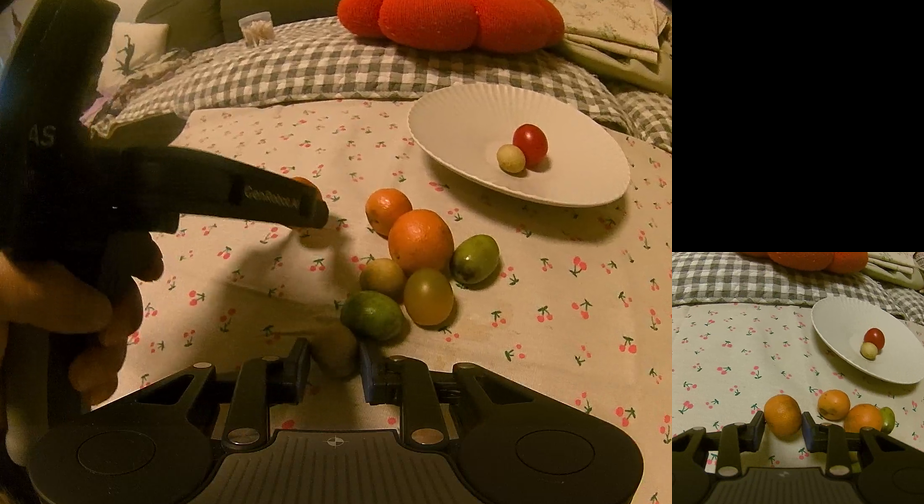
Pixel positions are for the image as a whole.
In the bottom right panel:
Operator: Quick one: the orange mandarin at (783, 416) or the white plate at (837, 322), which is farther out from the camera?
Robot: The white plate is further.
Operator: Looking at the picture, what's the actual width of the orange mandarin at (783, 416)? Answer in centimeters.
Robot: 3.0 cm, roughly.
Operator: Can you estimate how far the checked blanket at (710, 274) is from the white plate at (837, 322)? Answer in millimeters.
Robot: Approximately 250 mm.
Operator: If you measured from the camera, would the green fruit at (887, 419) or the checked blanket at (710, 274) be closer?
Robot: The green fruit is the nearer one.
